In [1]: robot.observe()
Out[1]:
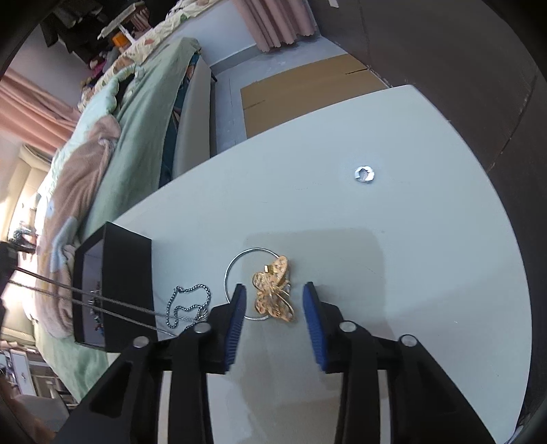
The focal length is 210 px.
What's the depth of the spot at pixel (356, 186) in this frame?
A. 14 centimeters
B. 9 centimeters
A

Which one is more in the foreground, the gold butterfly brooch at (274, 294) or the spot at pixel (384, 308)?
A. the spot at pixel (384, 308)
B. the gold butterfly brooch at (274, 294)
A

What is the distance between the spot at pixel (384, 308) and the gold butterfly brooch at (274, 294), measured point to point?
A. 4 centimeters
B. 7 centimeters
B

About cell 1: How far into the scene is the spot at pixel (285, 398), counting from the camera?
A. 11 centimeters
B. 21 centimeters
A

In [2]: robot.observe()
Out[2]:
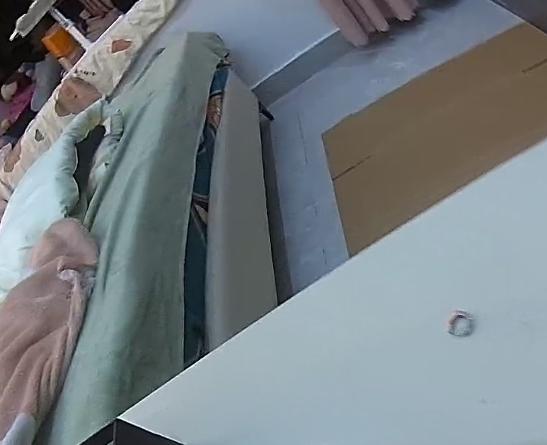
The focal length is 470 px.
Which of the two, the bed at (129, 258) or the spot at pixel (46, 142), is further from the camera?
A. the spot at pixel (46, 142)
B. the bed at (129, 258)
A

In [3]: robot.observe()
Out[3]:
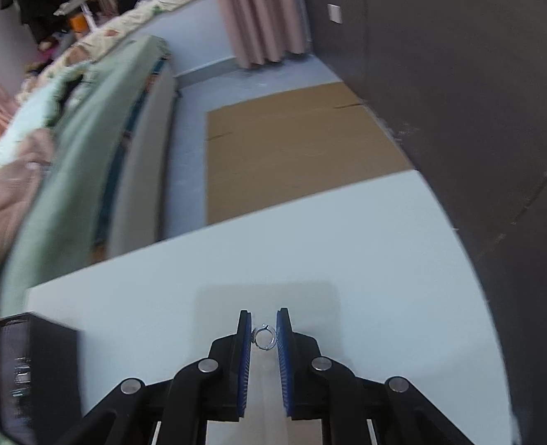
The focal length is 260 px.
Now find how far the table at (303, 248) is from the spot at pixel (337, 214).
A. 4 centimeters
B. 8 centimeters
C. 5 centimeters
A

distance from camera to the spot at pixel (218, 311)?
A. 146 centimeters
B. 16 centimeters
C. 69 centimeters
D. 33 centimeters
B

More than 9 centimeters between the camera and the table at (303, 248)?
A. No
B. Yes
B

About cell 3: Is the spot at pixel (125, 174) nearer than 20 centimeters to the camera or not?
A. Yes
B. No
B

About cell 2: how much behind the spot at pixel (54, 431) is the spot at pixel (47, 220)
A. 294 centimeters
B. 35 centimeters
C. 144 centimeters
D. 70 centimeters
B

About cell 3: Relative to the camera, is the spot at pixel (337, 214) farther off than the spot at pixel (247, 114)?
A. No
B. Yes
A

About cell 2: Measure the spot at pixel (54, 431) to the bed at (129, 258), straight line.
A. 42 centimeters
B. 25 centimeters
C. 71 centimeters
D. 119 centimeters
B

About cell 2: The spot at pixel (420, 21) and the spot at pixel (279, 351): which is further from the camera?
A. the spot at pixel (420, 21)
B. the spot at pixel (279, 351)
A

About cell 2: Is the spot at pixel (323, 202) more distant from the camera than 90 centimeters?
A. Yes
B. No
A

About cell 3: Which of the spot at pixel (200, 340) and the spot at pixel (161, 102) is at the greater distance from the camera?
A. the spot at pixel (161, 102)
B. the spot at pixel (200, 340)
A

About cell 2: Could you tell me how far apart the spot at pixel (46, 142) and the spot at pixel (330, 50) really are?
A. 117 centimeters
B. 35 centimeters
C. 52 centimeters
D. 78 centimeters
A

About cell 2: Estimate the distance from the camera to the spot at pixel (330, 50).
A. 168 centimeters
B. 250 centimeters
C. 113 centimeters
A

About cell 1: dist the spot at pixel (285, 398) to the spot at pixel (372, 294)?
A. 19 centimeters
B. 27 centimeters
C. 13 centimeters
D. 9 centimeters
D

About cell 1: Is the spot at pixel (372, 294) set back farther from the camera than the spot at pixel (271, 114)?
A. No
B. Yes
A

